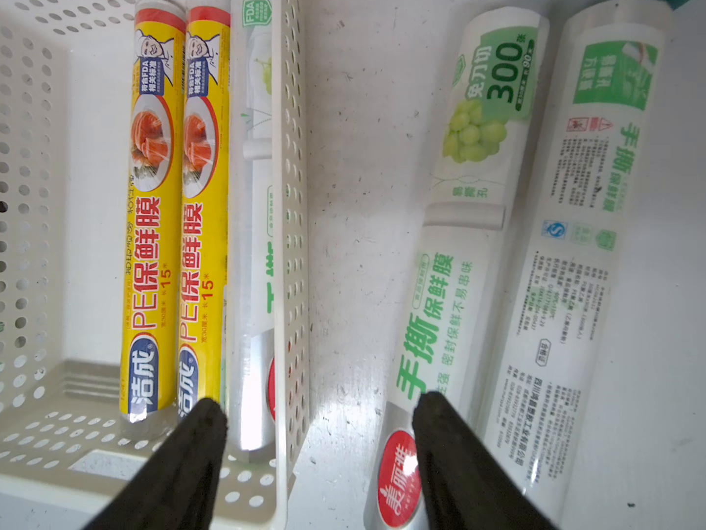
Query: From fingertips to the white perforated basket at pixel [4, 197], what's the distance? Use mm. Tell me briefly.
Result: Looks like 311 millimetres.
